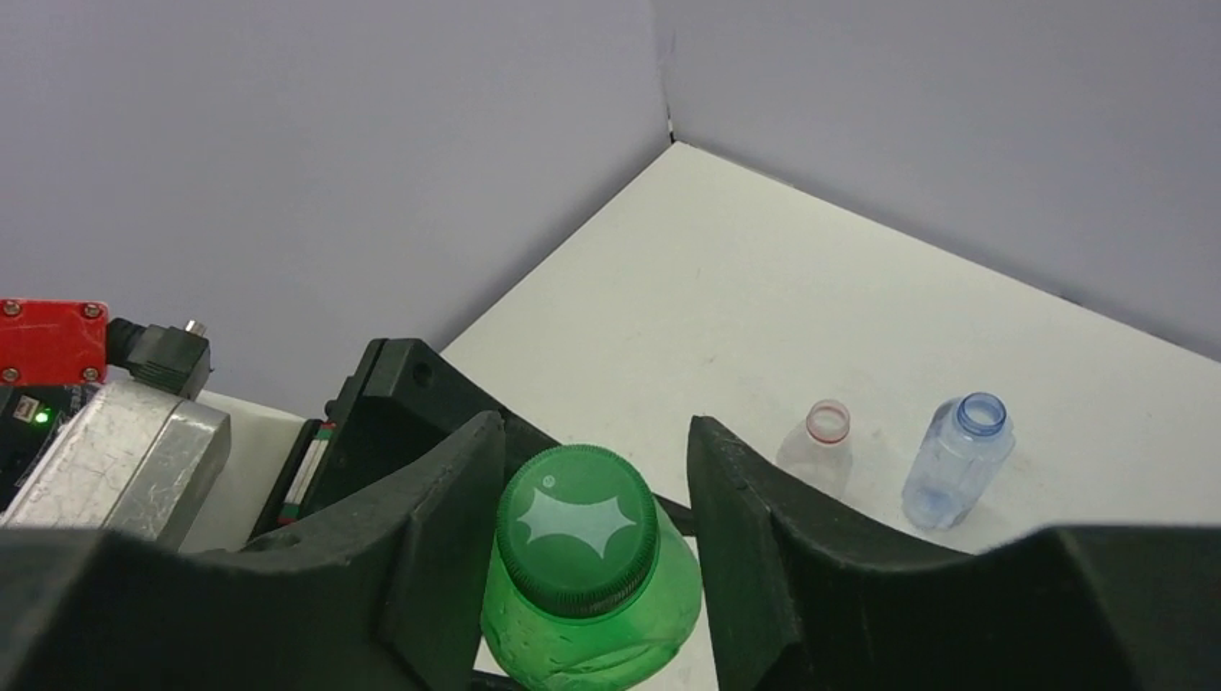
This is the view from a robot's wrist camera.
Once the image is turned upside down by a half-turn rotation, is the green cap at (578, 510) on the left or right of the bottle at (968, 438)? Right.
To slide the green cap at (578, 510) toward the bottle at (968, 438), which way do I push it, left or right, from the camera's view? Right.
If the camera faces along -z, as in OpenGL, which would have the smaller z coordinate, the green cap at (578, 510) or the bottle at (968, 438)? The bottle.
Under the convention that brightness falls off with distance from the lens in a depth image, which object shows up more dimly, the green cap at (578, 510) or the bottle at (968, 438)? The bottle.
